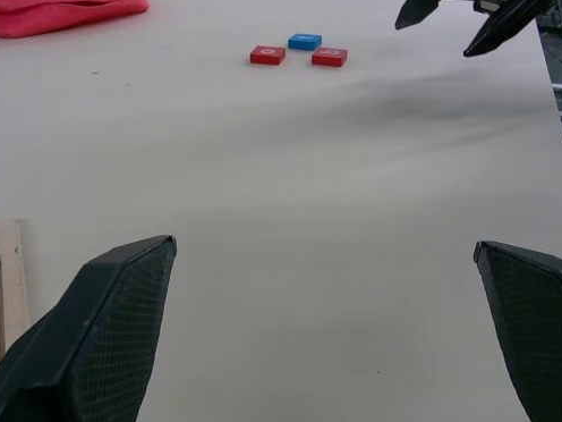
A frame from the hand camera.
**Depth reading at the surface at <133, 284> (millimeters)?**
About 76 mm.

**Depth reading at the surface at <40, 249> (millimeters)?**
About 232 mm.

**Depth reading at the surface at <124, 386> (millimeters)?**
About 72 mm.

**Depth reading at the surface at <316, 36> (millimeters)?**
About 490 mm.

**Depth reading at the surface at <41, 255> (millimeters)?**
About 228 mm.

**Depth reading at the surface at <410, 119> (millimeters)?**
About 354 mm.

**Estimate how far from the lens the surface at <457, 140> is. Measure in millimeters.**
About 327 mm.

